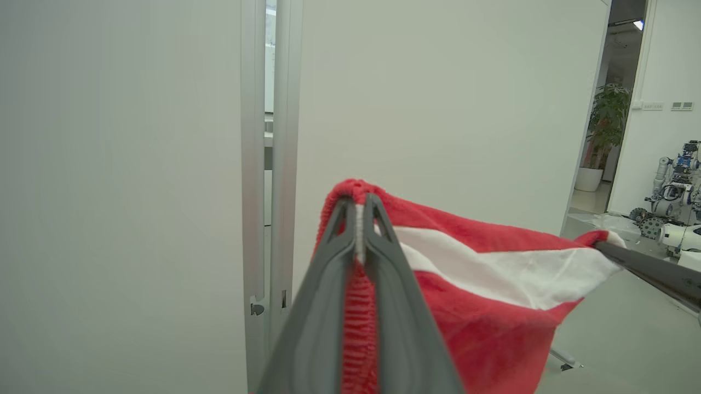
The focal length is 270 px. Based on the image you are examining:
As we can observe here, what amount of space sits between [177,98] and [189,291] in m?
0.269

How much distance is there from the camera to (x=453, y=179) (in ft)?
1.862

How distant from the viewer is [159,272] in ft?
1.177

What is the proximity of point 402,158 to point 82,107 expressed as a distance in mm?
454

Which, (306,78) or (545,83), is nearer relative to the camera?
(306,78)

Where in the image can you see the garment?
(493,284)

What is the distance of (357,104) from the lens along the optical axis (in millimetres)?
436

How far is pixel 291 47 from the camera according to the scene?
374mm

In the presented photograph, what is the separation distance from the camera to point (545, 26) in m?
0.606

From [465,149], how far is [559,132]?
366mm

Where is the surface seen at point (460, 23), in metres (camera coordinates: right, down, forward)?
(0.210, -0.314, 0.496)

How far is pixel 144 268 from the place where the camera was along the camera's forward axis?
1.148 feet

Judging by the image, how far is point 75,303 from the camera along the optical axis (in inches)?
12.63

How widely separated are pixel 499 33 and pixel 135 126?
2.178 feet

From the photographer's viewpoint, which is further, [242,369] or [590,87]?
[590,87]

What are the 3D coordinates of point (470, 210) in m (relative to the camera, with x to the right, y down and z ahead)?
(0.280, 0.051, 0.615)

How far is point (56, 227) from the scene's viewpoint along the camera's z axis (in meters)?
0.298

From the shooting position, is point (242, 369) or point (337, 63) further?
point (242, 369)
